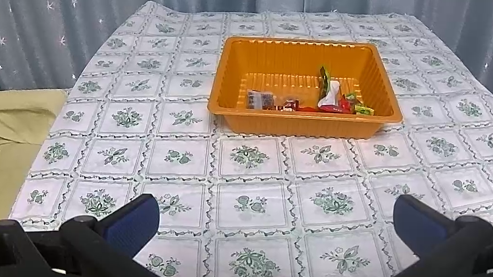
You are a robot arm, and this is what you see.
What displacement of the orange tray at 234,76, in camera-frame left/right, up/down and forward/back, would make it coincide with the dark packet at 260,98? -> Right 1.8 inches, down 1.5 inches and back 1.3 inches
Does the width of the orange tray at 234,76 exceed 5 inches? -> Yes
